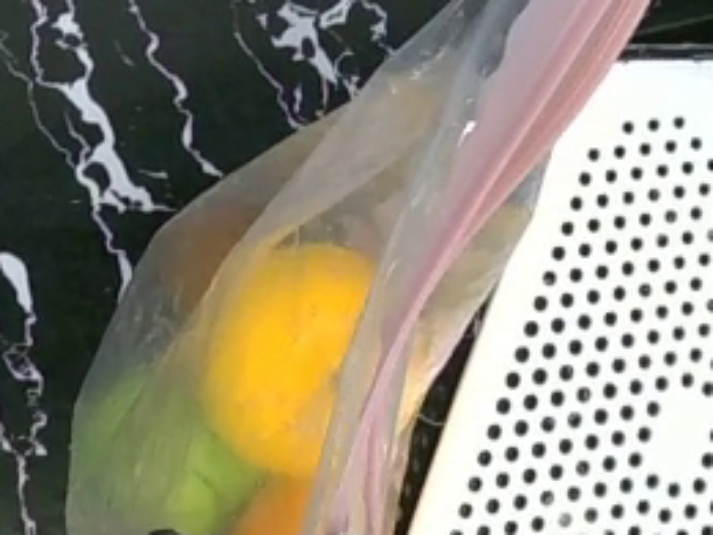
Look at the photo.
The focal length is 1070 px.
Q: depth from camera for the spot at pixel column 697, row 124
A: Around 50.2 cm.
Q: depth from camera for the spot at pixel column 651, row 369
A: Around 47.7 cm.
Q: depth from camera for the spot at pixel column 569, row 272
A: Around 47.7 cm.
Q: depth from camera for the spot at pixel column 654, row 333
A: Around 48.3 cm.
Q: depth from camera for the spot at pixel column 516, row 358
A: Around 47.1 cm.
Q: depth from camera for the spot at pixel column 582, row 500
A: Around 45.9 cm.
